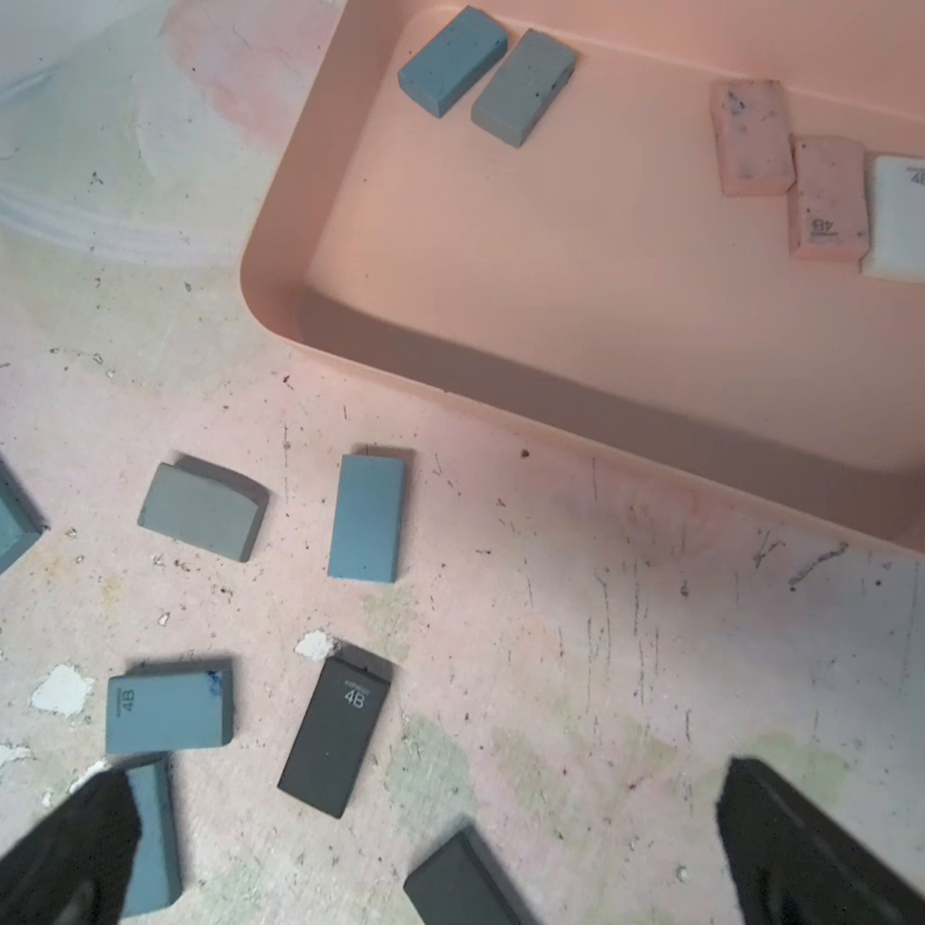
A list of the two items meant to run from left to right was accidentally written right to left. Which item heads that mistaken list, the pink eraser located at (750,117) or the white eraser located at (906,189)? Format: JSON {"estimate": "the white eraser"}
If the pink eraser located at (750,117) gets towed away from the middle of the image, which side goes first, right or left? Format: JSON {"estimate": "right"}
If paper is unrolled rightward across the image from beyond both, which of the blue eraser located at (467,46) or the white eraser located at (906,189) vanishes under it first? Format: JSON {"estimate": "the blue eraser"}
